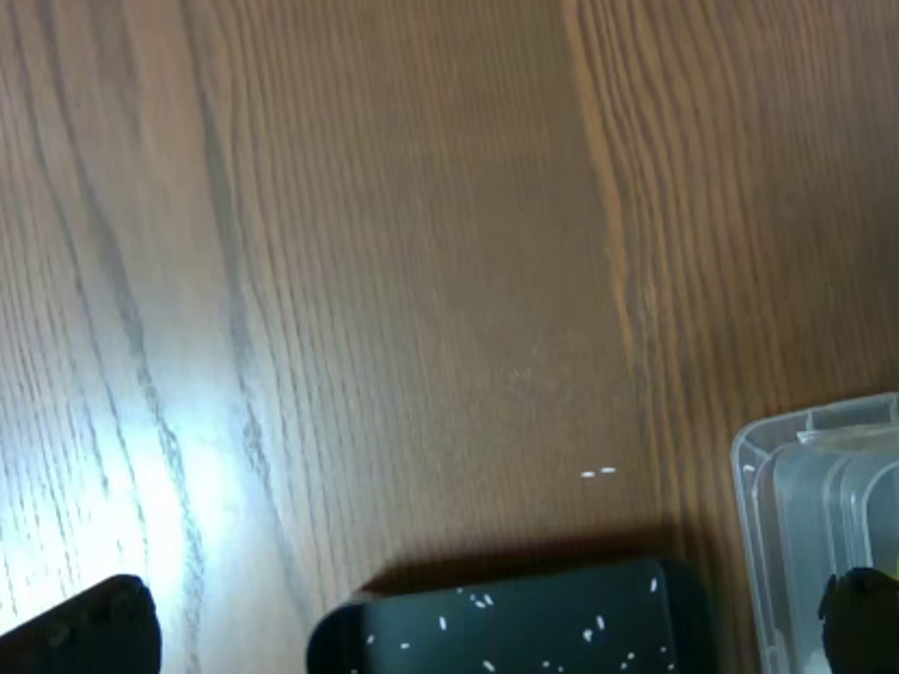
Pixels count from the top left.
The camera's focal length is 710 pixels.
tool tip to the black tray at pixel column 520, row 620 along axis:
7.7 inches
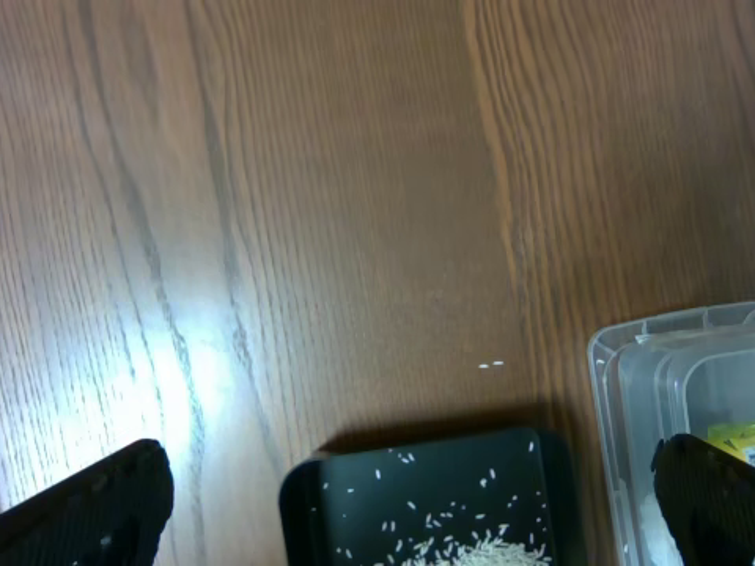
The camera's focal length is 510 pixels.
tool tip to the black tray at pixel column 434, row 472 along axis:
7.7 inches
